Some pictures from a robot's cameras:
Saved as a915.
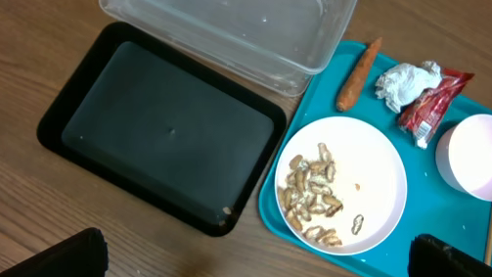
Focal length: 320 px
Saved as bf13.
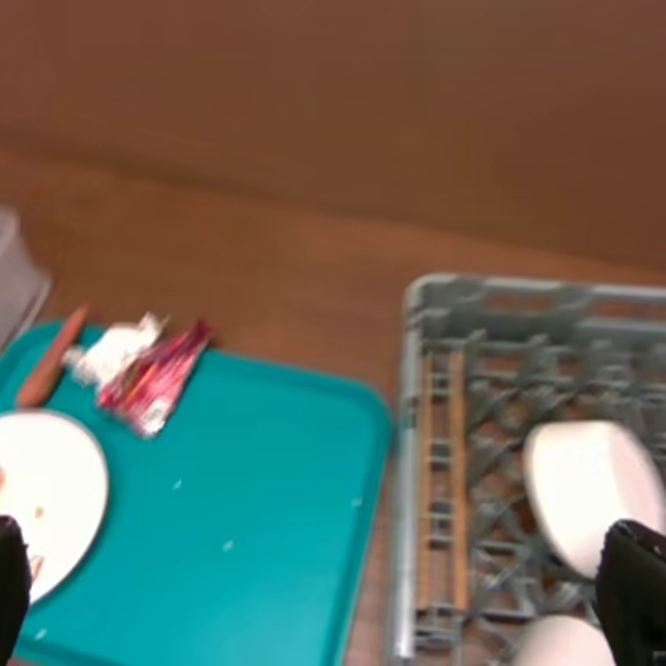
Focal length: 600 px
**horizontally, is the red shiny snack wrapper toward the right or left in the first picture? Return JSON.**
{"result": "right"}

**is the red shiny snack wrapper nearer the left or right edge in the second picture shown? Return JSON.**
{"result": "left"}

